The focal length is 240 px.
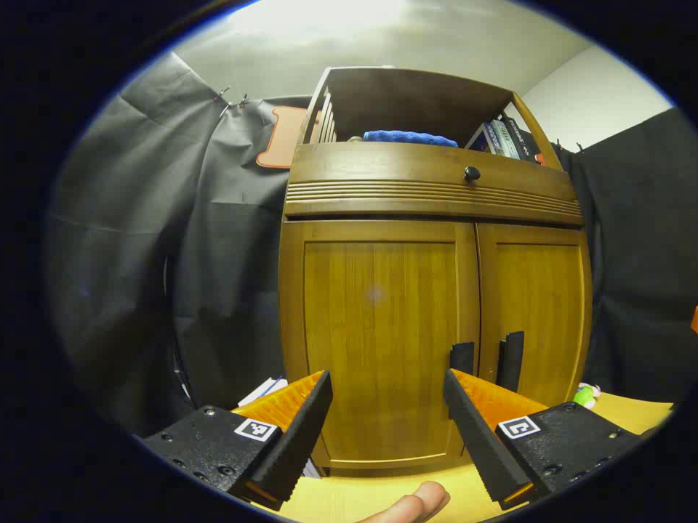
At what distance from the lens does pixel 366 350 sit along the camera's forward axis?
27.7 cm

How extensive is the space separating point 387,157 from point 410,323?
10.90 inches

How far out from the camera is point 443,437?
249 millimetres

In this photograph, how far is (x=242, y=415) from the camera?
0.258ft

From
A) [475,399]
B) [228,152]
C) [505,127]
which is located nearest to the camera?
[475,399]

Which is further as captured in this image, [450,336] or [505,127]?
[505,127]

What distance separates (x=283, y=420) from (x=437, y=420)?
0.301m

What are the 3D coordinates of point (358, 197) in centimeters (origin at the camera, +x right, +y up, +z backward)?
(1.1, 10.0, -30.7)

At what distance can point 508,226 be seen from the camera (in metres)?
0.296

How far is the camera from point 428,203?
0.300 meters

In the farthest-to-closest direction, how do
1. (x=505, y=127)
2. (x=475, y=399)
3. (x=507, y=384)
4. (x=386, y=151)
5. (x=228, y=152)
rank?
(x=228, y=152) → (x=505, y=127) → (x=386, y=151) → (x=507, y=384) → (x=475, y=399)

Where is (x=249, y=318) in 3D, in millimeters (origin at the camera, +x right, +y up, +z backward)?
(-293, -181, -609)

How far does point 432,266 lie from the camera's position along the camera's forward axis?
11.48 inches

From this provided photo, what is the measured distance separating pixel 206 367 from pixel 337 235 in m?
0.585

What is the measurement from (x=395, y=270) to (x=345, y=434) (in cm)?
29.6

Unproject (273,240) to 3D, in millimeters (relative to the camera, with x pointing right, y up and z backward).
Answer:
(-231, 73, -674)

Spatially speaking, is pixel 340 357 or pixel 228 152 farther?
pixel 228 152

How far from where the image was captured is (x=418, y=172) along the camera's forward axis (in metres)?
0.311

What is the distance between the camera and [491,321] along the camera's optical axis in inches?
10.75

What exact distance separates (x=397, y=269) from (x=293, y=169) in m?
0.228

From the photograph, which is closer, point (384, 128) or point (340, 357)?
point (340, 357)

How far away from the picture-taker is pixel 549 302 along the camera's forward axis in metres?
0.273

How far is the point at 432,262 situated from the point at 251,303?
1.735 feet
